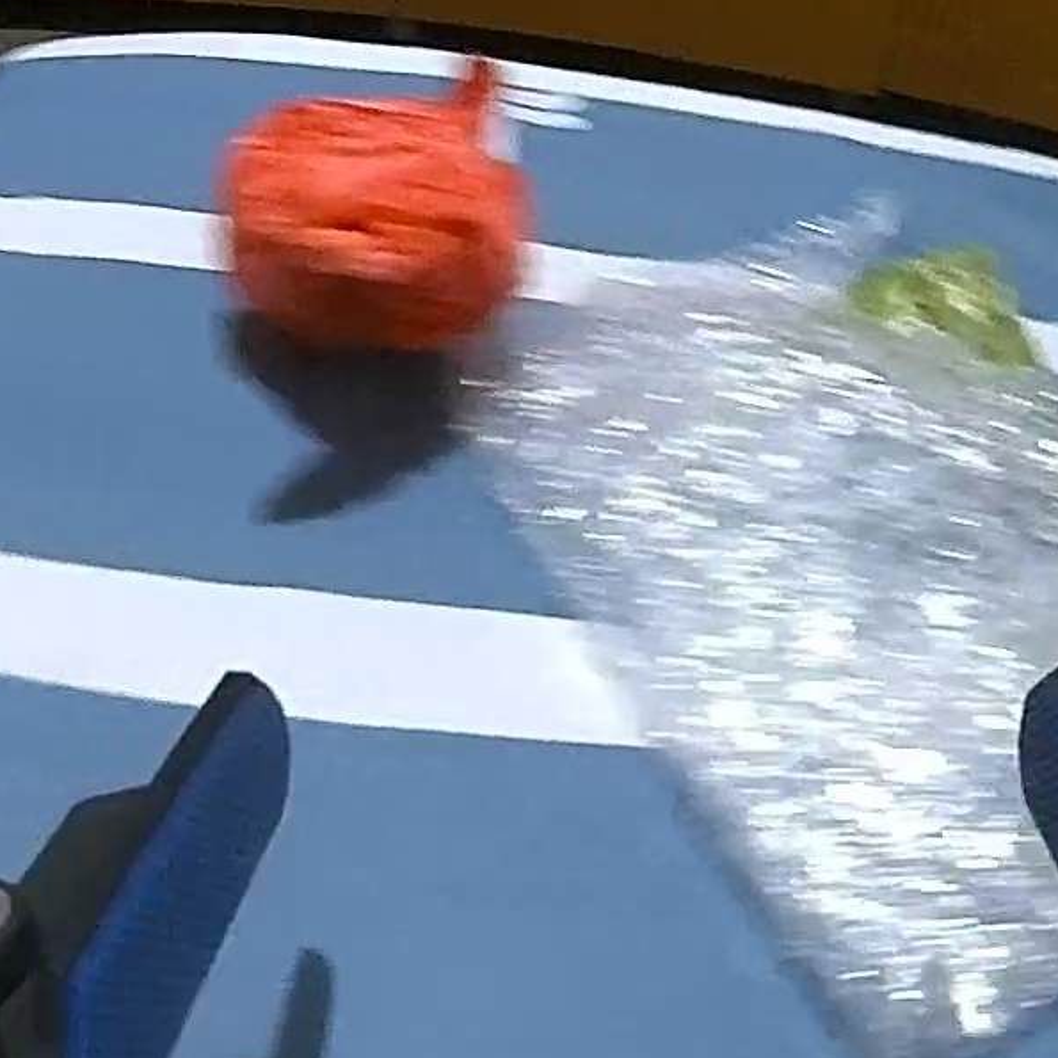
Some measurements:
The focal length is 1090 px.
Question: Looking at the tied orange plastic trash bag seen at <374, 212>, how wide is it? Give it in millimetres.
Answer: 65

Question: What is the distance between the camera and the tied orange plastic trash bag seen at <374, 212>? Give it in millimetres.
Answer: 208

